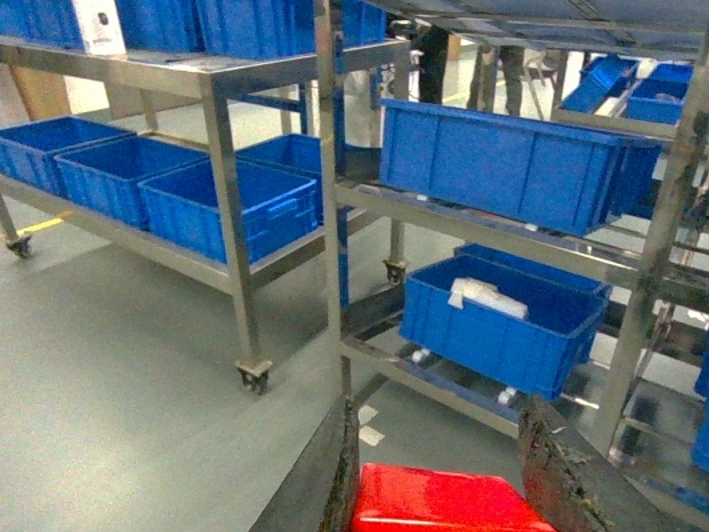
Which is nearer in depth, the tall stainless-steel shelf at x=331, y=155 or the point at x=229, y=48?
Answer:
The tall stainless-steel shelf at x=331, y=155.
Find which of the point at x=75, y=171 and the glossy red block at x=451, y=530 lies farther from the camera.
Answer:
Probably the point at x=75, y=171.
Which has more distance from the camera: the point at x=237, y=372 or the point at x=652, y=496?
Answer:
The point at x=237, y=372 is further away.
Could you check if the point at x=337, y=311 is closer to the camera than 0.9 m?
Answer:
no
